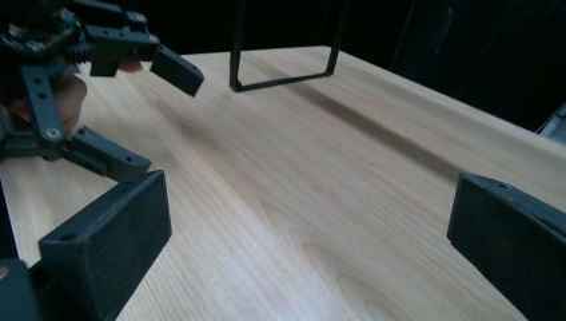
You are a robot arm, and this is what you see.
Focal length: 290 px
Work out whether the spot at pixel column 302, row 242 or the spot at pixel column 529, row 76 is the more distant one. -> The spot at pixel column 529, row 76.
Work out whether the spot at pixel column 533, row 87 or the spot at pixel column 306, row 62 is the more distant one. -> The spot at pixel column 533, row 87.
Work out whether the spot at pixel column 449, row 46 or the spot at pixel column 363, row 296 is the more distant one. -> The spot at pixel column 449, row 46.
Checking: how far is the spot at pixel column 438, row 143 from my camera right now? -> 35.1 centimetres.
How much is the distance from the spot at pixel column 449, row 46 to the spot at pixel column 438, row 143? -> 146.5 centimetres.
